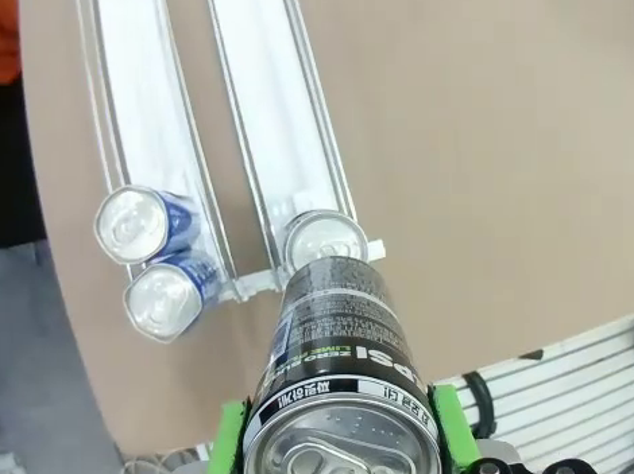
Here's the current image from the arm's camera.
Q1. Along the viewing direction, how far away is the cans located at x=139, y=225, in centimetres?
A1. Around 30.7 cm

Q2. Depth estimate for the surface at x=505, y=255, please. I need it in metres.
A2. Around 0.474 m

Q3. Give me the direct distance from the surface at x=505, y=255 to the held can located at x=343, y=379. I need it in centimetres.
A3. Around 40.0 cm

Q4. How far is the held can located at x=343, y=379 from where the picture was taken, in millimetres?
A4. Around 120 mm

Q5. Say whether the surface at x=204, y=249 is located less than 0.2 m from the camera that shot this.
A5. No

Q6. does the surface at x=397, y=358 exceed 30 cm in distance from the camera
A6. No

